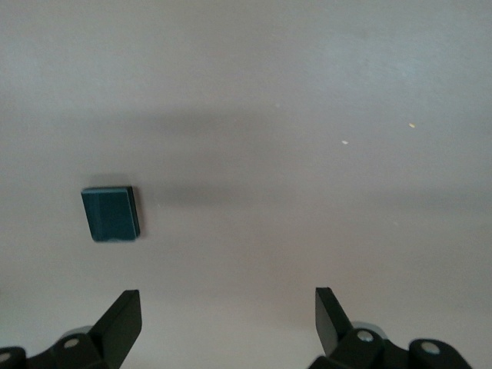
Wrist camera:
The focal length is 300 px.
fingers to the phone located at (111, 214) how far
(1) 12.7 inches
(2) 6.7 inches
(1)
